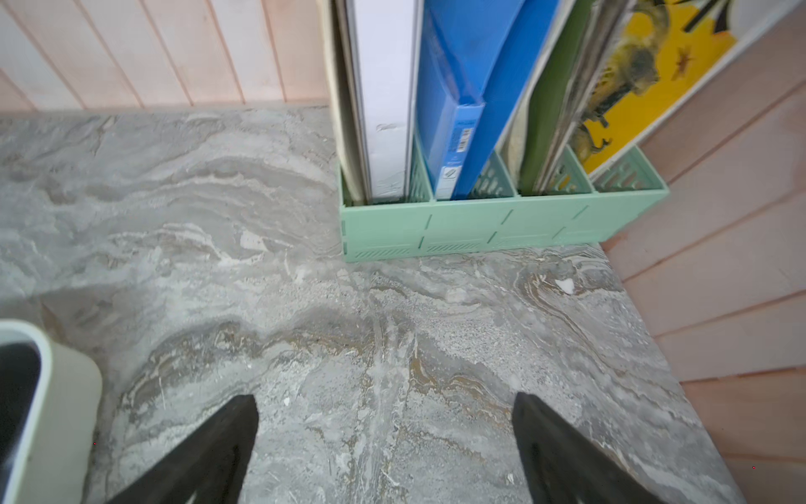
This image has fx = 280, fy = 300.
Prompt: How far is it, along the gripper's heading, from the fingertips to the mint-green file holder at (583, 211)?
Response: 21.0 centimetres

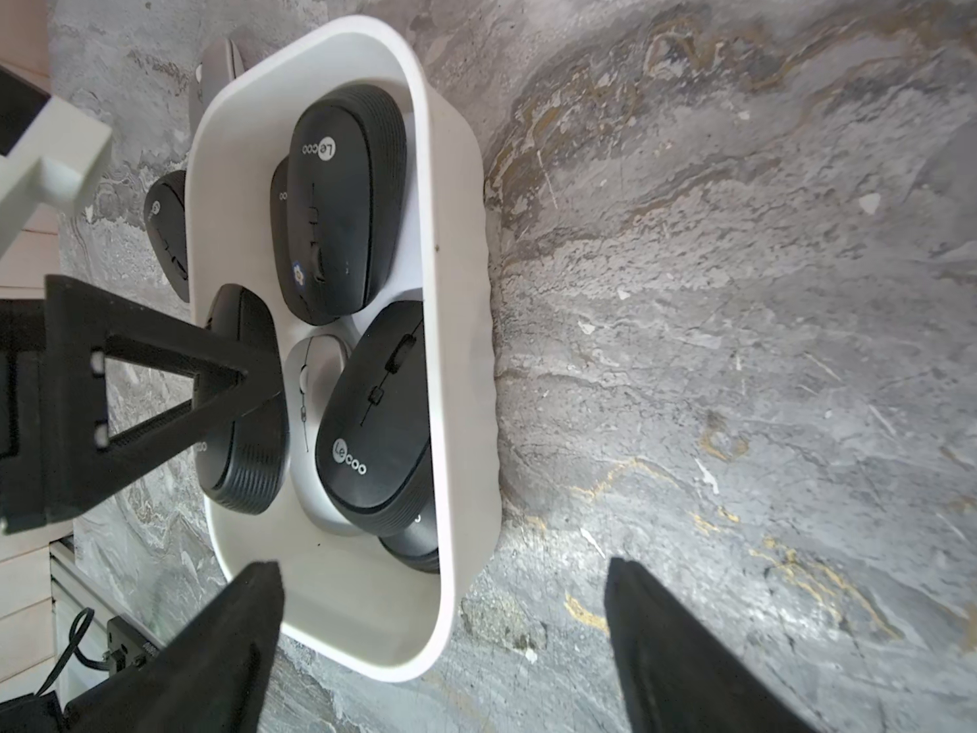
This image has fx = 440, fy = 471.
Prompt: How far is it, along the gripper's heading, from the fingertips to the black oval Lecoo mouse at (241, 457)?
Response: 7.4 centimetres

